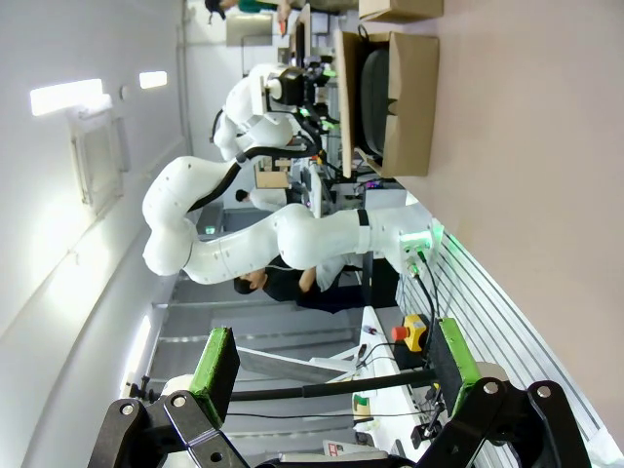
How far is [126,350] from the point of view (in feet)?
9.07

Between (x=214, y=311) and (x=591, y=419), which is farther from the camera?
(x=214, y=311)

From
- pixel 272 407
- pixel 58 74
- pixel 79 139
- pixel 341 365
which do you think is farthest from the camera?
pixel 272 407

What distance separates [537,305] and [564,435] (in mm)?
318

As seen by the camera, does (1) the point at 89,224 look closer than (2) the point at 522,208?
No

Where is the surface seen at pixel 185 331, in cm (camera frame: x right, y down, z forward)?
(-137.1, 97.2, 359.6)

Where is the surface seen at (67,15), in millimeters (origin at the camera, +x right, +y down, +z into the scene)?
(-1777, -1641, 1749)

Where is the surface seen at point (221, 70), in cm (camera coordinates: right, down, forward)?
(-146.1, -274.5, 515.2)

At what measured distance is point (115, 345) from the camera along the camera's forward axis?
2.58 metres

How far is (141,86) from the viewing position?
131.88 inches

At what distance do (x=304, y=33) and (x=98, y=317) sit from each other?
2.53 meters

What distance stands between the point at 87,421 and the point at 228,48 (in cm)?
539.6

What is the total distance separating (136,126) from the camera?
3283mm

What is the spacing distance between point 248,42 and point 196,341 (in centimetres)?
456.6

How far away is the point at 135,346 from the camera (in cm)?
293.5

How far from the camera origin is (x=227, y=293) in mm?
4258

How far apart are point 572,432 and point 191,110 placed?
19.620 feet

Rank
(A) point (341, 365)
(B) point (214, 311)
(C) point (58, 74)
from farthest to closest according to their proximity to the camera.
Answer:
(B) point (214, 311)
(C) point (58, 74)
(A) point (341, 365)

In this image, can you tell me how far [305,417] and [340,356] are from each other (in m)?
1.88

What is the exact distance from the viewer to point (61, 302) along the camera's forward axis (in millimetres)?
1885

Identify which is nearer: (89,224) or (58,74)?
(58,74)

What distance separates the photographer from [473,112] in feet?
1.40

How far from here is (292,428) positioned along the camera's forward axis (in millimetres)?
2687
